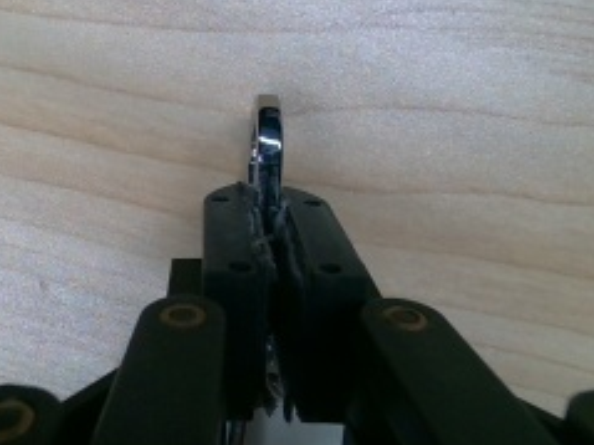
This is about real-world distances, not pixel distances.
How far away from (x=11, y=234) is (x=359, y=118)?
7.4 centimetres

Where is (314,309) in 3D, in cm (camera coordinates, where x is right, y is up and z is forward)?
(0.2, -1.2, 7.5)

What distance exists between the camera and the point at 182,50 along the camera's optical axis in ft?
0.340

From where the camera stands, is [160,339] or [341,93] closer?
[160,339]

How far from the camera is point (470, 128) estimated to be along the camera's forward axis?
115 millimetres

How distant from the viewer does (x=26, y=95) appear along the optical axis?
3.91 inches

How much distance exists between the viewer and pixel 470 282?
11.8 cm

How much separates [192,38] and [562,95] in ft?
0.246

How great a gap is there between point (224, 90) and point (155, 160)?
0.020 m

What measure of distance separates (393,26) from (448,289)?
2.14 inches

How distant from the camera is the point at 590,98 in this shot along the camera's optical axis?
0.386 feet

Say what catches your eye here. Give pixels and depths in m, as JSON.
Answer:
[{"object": "slim metal utensil", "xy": [267, 140], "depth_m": 0.094}]

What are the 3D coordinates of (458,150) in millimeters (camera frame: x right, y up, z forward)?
(32, 15, 115)

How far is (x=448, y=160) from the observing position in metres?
0.115

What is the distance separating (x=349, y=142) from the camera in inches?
4.37

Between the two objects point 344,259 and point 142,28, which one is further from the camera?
point 142,28

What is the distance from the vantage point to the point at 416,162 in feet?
0.372

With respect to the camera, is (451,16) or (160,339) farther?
(451,16)
